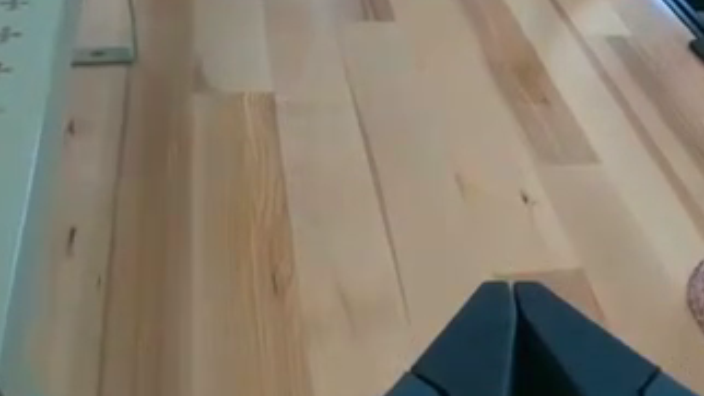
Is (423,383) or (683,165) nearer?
(423,383)

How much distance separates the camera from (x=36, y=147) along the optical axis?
172 millimetres

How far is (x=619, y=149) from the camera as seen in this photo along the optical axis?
0.42m

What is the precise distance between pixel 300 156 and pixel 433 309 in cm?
12.3

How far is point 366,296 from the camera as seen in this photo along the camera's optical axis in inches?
13.08

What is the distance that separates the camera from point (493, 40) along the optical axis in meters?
0.51

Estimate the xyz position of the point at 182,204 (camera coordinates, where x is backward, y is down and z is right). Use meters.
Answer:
(-0.369, 0.003, -0.082)

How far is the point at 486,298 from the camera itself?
0.320 feet

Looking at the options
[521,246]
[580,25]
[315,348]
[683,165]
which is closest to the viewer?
[315,348]

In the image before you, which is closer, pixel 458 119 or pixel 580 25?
pixel 458 119

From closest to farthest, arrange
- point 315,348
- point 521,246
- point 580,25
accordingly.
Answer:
point 315,348, point 521,246, point 580,25

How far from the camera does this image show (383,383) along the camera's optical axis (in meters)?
0.30

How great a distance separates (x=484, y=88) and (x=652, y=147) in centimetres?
11.5

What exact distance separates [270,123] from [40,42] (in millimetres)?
220

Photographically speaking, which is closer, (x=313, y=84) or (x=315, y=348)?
(x=315, y=348)

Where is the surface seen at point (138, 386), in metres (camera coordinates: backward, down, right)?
(-0.293, 0.074, -0.082)

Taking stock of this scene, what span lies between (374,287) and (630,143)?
207mm

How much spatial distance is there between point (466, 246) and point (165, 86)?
206 mm

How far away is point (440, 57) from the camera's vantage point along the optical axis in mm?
485

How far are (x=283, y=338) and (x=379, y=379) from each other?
4.6cm

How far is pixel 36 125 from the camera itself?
178mm

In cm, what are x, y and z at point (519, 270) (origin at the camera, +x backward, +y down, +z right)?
(-34.9, 3.6, 8.5)

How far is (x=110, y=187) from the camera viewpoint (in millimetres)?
374
